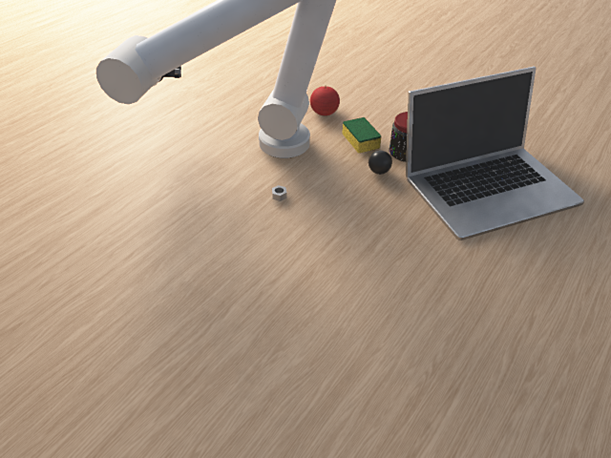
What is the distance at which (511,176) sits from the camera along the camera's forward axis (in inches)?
51.35

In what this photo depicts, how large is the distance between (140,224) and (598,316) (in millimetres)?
923

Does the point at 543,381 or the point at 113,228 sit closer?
the point at 543,381

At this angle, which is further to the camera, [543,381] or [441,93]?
[441,93]

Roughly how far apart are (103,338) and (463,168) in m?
0.880

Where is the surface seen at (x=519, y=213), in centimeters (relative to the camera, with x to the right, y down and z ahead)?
(46.8, -3.4, 121.1)

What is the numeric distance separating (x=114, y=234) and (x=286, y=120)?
1.527ft

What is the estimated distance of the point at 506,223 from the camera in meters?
1.186

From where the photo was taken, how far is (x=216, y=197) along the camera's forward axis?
4.128 ft

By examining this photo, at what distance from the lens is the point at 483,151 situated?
134.9 centimetres

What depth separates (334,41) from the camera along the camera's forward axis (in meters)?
1.856

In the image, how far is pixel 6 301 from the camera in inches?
40.61

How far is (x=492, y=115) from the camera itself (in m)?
1.307

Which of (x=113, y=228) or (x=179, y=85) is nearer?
(x=113, y=228)

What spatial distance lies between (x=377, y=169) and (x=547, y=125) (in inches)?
21.30

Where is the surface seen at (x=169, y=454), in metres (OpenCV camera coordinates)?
(-0.202, 0.335, 0.823)

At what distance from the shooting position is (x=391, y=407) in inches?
34.74
